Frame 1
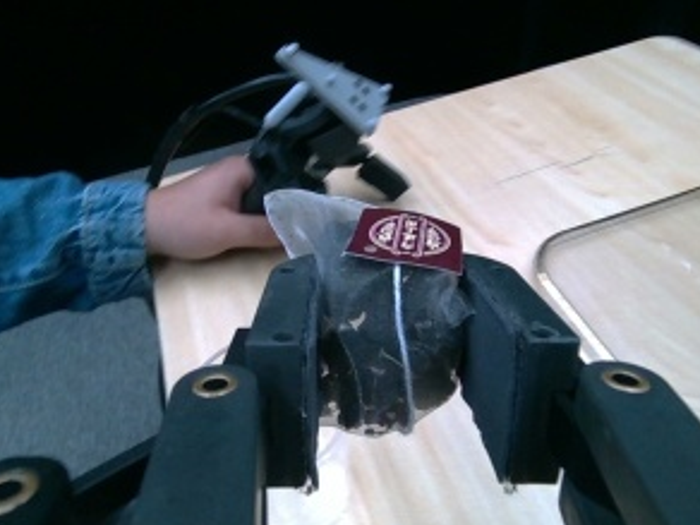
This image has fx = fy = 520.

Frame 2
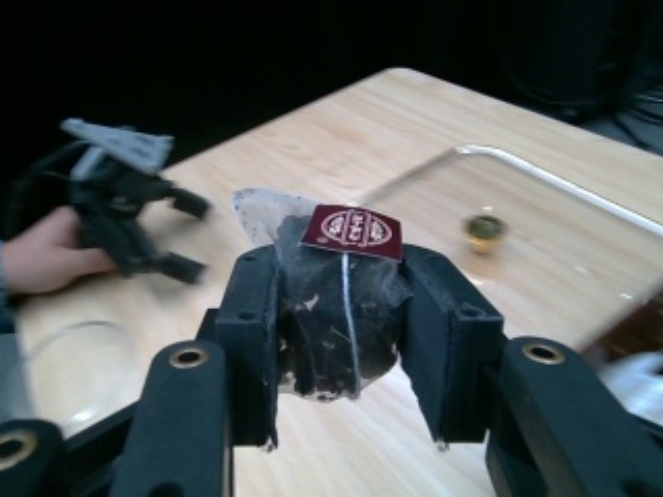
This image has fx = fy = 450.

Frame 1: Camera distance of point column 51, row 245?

35.3 centimeters

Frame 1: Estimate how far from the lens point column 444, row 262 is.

9.4 centimeters

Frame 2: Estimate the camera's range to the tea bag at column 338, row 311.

8.9 centimeters

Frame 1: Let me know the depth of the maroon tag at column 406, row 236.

9.9 centimeters

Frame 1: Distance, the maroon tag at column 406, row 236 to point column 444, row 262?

0.9 centimeters

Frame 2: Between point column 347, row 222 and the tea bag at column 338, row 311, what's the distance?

2.2 centimeters

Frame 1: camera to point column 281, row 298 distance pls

8.7 centimeters

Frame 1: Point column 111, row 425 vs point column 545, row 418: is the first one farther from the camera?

yes

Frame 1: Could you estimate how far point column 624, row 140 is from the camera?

46.1 centimeters

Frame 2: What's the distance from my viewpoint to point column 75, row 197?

35.8 centimeters

